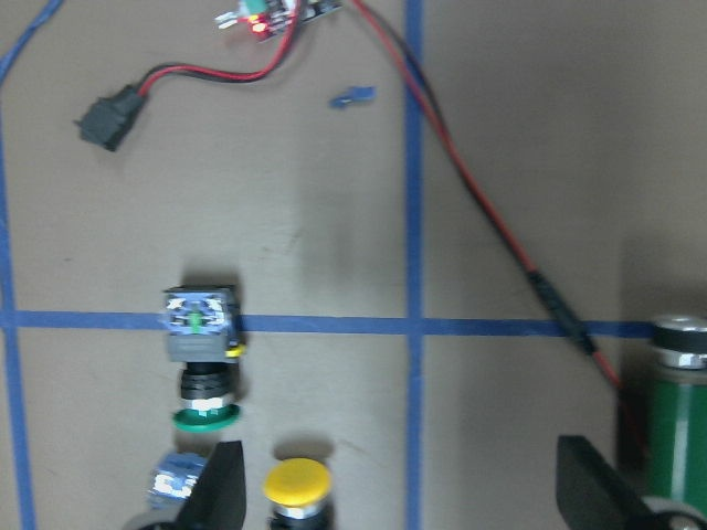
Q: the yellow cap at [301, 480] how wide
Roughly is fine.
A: Approx. 0.04 meters.
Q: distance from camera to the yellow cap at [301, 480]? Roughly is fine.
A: Approx. 0.29 meters.
